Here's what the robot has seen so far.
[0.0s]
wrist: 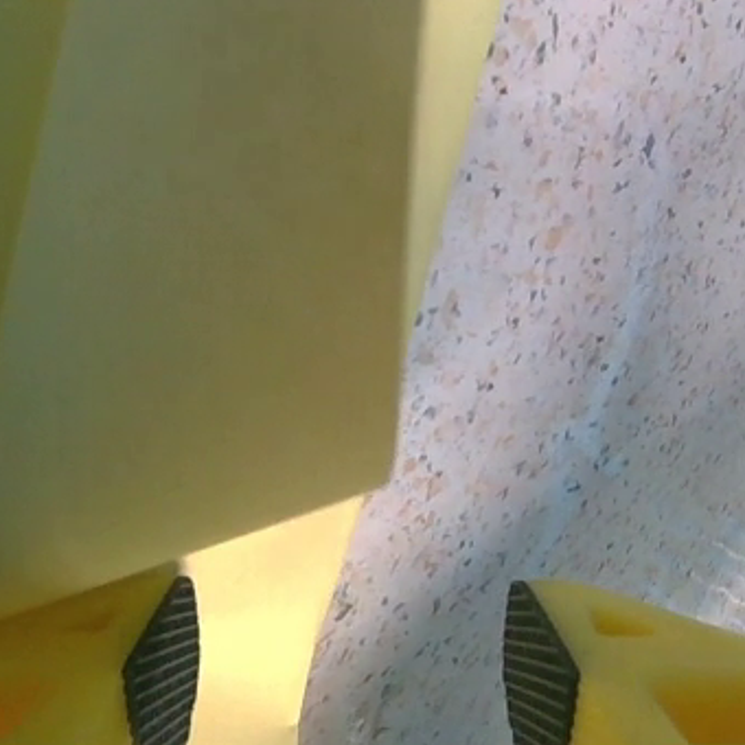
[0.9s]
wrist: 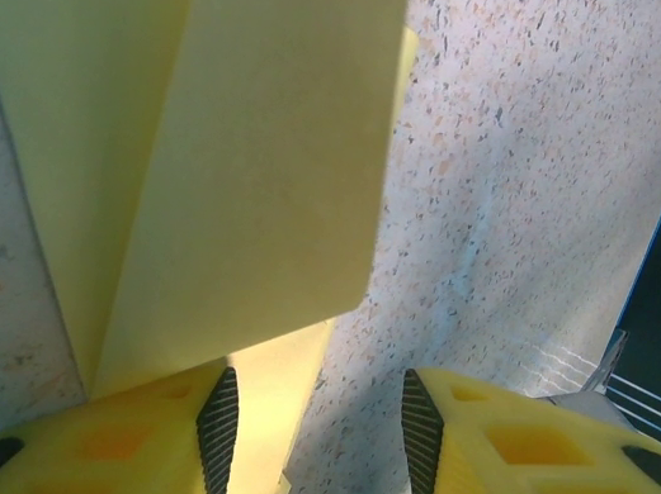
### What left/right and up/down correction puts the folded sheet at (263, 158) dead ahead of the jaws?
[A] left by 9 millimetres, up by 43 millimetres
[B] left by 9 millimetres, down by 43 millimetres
[A] left by 9 millimetres, up by 43 millimetres

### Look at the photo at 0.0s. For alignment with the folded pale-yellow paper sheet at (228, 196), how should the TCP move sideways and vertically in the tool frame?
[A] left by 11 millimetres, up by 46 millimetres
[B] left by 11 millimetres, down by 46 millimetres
[A] left by 11 millimetres, up by 46 millimetres

